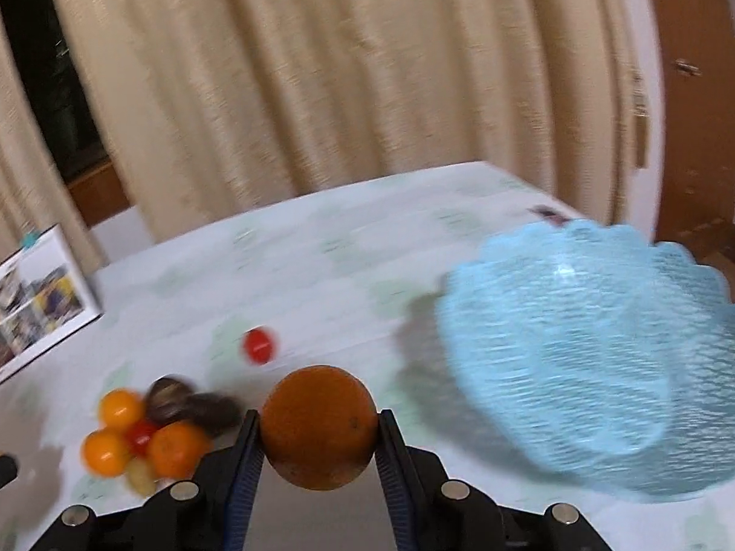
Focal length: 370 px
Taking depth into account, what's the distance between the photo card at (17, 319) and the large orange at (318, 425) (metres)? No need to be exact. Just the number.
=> 0.51
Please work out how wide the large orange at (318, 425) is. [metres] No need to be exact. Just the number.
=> 0.04
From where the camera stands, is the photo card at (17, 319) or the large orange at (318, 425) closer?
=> large orange
